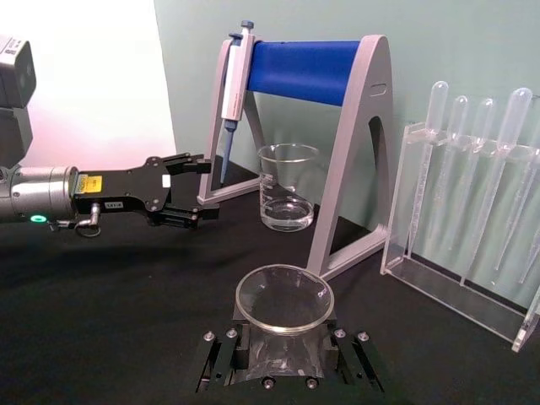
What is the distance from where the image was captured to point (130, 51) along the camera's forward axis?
914mm

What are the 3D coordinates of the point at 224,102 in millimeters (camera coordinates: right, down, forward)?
(-64, -148, 492)

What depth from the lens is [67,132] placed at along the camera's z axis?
0.905 meters

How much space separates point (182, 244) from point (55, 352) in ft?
0.669

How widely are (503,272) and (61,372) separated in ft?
1.528

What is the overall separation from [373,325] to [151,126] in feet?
2.964

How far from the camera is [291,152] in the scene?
0.543 meters

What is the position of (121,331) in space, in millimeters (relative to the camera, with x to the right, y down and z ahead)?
(-152, 133, 341)

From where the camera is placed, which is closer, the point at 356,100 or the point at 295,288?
the point at 295,288

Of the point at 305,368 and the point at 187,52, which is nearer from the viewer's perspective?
the point at 305,368

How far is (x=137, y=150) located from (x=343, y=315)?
2.878 ft

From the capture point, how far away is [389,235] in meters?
0.399

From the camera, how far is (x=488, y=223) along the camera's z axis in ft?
1.200

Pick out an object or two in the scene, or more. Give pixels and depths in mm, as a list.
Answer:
- flask [283,299]: 167 mm

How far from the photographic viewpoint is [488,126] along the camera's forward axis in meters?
0.298

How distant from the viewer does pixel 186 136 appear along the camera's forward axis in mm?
1002

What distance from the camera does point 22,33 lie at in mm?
777

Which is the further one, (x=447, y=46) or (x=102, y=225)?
(x=102, y=225)
